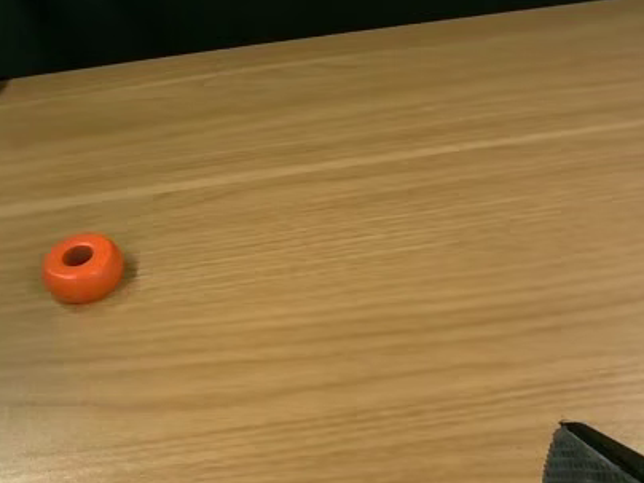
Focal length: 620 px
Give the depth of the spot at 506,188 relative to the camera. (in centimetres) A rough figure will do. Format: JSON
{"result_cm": 39}

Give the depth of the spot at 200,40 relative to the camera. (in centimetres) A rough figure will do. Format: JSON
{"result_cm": 69}

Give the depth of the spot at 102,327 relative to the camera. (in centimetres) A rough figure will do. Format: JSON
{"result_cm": 31}

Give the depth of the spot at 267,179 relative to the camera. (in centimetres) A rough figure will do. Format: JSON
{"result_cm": 41}

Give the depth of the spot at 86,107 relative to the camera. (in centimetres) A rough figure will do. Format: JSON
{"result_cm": 50}

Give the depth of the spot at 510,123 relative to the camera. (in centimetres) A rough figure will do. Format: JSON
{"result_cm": 45}

